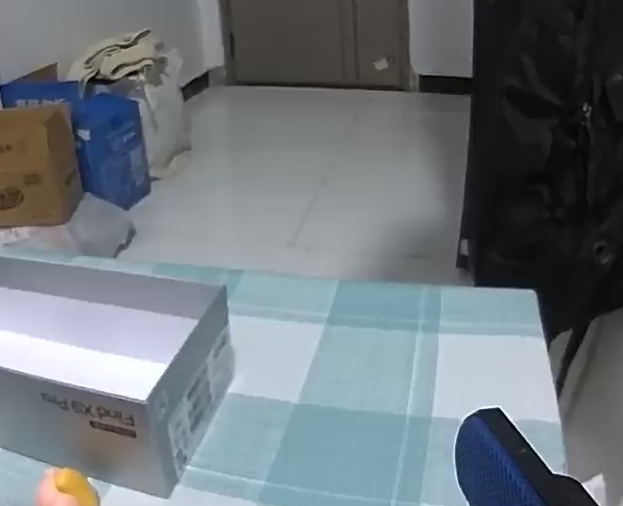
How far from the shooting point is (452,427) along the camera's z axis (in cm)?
29.1

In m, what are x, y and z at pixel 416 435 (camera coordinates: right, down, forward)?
(0.055, 0.092, 0.288)

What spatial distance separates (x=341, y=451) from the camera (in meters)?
0.280

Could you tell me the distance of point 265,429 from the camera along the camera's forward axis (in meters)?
0.295

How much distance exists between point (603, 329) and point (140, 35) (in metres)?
1.306

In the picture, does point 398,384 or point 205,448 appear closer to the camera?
point 205,448

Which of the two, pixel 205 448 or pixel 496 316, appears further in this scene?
pixel 496 316

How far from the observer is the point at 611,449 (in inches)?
20.26

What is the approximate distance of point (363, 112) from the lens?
7.271 ft

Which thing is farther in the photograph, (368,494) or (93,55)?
(93,55)

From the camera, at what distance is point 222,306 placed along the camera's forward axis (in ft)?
0.985

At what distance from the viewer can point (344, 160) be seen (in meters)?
1.776

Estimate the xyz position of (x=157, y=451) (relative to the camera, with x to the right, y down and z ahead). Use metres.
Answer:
(-0.064, 0.086, 0.237)

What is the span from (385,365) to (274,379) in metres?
0.065

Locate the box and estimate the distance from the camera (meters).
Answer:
[62,340], 0.348 meters

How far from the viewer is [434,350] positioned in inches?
13.65

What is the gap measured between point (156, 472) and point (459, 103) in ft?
7.504

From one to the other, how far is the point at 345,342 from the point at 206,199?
1250 mm
